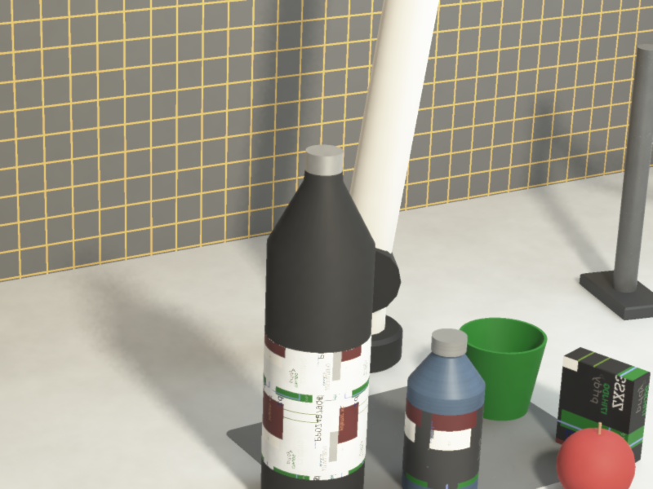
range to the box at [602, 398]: 1.5 metres
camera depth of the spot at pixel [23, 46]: 1.8 metres
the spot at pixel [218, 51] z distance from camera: 1.9 metres
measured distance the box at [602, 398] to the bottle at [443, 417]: 0.2 metres
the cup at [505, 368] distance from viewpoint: 1.6 metres
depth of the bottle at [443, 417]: 1.4 metres
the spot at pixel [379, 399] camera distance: 1.6 metres
